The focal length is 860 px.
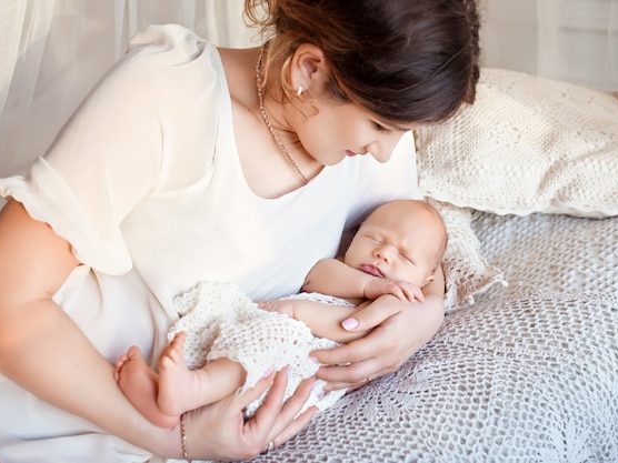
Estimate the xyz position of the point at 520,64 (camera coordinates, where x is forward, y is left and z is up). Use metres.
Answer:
(2.65, -0.65, 0.51)

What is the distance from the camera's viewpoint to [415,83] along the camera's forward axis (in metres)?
1.24

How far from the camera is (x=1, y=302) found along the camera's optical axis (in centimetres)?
116

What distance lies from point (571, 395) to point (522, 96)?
2.85 ft

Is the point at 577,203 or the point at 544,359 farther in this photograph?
the point at 577,203

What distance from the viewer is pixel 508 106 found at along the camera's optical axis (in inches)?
79.6

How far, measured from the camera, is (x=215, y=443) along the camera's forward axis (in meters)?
1.25

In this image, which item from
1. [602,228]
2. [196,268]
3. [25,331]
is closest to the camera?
[25,331]

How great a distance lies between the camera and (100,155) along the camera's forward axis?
119 cm

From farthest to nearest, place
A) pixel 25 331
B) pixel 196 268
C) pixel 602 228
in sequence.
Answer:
pixel 602 228 > pixel 196 268 > pixel 25 331

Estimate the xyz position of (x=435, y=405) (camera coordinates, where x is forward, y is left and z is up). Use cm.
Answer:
(138, -20, -28)

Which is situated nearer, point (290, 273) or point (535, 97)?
point (290, 273)

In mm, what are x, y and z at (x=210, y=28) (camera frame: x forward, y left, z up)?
(2158, 246, 508)

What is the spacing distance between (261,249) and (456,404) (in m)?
0.41

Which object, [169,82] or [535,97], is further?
[535,97]

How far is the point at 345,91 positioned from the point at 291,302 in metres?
0.36

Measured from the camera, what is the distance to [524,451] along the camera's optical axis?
1.33 meters

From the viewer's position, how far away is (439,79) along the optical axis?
1258 mm

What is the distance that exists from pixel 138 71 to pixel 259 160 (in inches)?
11.1

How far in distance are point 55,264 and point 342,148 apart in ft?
1.61

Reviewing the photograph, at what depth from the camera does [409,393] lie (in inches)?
56.3

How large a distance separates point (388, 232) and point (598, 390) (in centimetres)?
46

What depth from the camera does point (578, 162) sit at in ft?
6.28
